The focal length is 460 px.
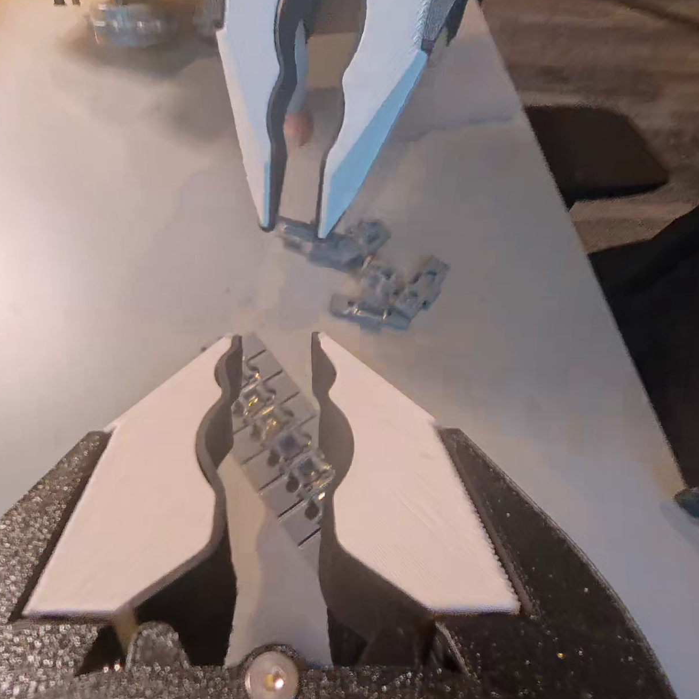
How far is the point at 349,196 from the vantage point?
0.173 meters

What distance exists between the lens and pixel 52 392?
169 mm

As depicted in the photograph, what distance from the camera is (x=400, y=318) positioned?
222 mm

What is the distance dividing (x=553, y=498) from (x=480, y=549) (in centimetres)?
13.6

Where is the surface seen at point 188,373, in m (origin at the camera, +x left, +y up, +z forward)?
(0.041, -0.007, 0.110)

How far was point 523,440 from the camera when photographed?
0.203 meters

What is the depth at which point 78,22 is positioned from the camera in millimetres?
296

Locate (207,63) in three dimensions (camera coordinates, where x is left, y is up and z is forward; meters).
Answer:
(0.092, 0.177, 0.296)

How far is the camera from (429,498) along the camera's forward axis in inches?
3.19

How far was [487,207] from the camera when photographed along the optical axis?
274 mm

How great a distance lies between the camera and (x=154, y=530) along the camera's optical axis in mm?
68

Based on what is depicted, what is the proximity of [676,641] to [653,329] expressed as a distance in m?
0.135

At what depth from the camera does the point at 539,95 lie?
5.533 feet

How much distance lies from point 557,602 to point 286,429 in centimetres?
12.8

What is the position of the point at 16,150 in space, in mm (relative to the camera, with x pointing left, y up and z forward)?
(176, 104, 231)
